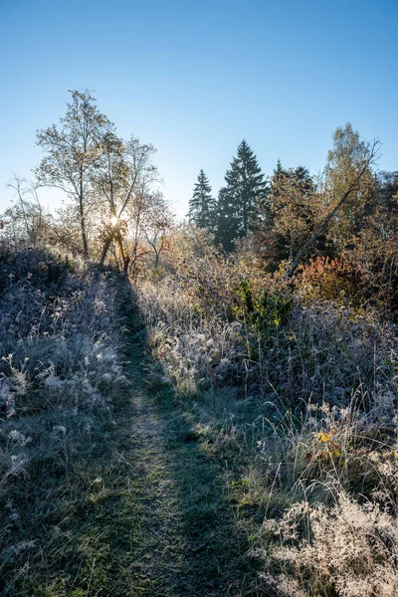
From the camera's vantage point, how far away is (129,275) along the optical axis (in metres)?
15.2

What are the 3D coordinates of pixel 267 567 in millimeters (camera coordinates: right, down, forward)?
(408, 1610, 1850)

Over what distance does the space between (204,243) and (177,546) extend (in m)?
27.8

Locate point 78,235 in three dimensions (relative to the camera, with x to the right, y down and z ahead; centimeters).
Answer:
(-654, -342, 1673)

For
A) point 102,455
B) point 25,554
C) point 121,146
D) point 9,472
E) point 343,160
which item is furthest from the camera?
point 343,160

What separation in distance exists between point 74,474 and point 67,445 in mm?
376

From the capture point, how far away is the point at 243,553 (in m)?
2.00

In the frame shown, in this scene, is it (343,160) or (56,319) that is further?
(343,160)

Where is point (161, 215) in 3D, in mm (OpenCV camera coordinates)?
(-2059, -4584, 17062)

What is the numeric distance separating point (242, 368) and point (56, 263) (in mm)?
6852

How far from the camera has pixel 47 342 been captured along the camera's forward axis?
4.98 m

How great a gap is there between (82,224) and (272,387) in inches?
570

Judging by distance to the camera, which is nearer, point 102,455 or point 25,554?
point 25,554

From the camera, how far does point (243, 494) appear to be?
2.46 metres

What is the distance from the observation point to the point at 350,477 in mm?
2457

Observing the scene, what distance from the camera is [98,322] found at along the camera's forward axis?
650 cm

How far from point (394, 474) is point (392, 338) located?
122 inches

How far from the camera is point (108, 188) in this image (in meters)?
16.1

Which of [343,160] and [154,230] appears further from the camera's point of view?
[343,160]

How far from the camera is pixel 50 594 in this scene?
5.63 feet

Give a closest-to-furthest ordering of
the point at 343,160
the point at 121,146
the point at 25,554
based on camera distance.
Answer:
the point at 25,554, the point at 121,146, the point at 343,160

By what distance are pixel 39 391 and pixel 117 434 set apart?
49.0 inches

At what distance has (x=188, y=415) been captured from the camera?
372 centimetres
